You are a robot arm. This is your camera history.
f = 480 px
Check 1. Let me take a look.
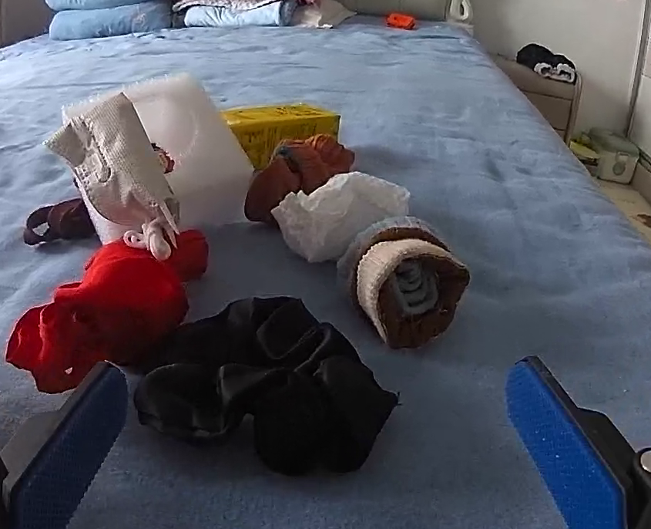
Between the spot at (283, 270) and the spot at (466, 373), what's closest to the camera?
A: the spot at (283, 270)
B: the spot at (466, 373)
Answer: B
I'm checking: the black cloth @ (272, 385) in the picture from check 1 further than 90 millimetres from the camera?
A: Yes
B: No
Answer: A
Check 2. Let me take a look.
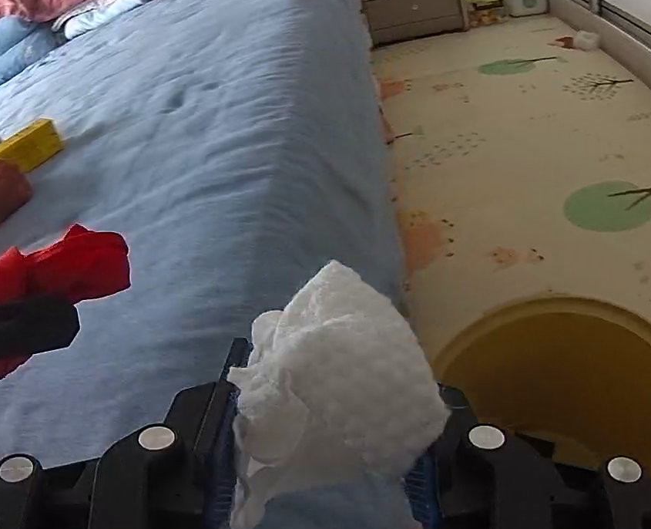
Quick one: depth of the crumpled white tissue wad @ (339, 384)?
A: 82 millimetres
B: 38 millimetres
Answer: A
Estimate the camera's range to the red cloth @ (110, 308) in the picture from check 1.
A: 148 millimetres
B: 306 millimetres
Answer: A
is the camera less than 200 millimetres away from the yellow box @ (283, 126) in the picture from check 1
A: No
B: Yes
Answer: A
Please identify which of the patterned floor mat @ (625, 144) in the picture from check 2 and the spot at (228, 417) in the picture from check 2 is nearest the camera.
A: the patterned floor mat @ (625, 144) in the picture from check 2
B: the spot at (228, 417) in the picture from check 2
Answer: B
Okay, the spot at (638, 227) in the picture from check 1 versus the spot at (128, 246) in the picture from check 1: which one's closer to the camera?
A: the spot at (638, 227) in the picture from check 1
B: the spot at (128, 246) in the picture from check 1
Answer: B
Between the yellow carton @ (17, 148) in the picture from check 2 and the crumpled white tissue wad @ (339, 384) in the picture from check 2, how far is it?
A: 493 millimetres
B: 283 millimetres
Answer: A
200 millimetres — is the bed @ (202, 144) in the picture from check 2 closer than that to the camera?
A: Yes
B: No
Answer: B
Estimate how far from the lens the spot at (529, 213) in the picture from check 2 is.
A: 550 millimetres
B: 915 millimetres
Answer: B
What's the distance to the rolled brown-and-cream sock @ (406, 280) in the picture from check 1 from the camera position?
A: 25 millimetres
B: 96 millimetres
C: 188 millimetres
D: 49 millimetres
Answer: C
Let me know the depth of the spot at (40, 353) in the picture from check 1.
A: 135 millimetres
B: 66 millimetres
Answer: A
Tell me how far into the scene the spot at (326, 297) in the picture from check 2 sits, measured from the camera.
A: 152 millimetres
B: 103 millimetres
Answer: B
